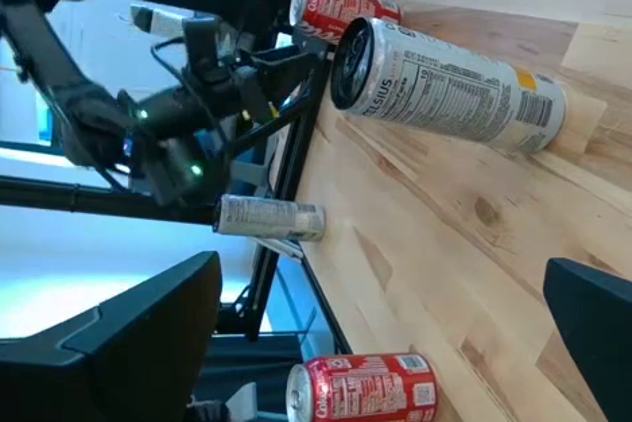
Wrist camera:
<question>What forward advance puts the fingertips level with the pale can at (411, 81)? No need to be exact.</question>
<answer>About 16 centimeters</answer>
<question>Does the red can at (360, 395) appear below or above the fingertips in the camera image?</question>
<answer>Below</answer>
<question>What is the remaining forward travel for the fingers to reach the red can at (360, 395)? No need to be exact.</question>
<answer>About 17 centimeters</answer>
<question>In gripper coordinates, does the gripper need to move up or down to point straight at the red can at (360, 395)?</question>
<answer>Down</answer>
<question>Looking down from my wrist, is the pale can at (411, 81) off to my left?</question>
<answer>No</answer>
